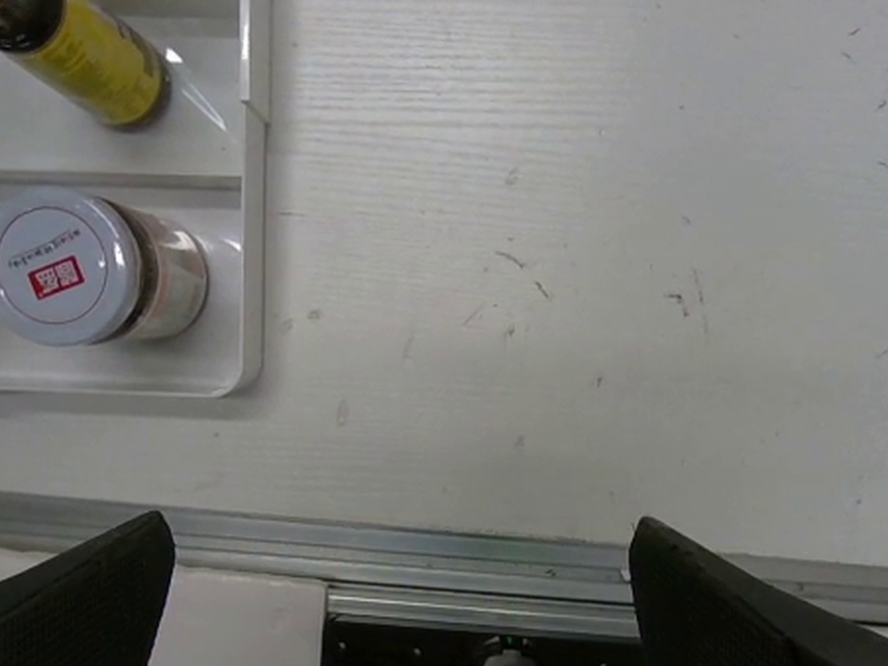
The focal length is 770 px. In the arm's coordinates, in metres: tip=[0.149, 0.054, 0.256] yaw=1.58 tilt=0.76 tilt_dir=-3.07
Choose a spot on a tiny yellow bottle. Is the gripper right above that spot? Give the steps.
Tiny yellow bottle: at (26, 10)
Going straight down, the gripper lands at: (446, 413)
Gap right in the picture ≈ -0.142 m
Gap up in the picture ≈ 0.150 m
Picture right, in the arm's axes = (cos(yaw), sin(yaw)) = (cos(1.58), sin(1.58)) = (-0.009, 1.000)
Picture up, in the arm's axes = (-sin(yaw), cos(yaw)) = (-1.000, -0.009)
Move = gap right × picture right + gap up × picture up = -0.142 × (-0.009, 1.000) + 0.150 × (-1.000, -0.009) = (-0.149, -0.143) m
Target = tip + move = (0.149, 0.054) + (-0.149, -0.143) = (0.000, -0.089) m
Length of the move = √((-0.149)² + (-0.143)²) = 0.207 m
Lined up (within 0.02 m)? 0.207 ≥ 0.02, so no
